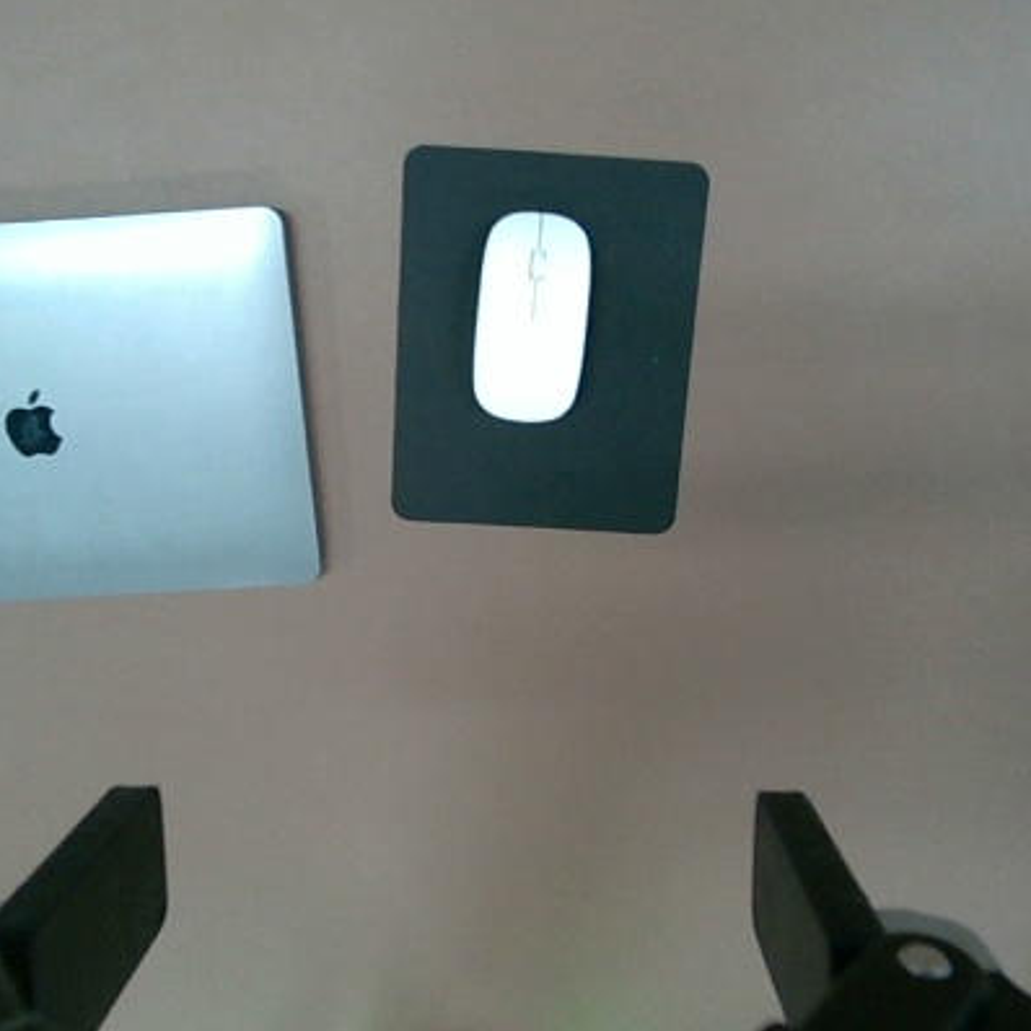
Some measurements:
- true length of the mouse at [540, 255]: 0.110 meters
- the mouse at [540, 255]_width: 0.059 meters
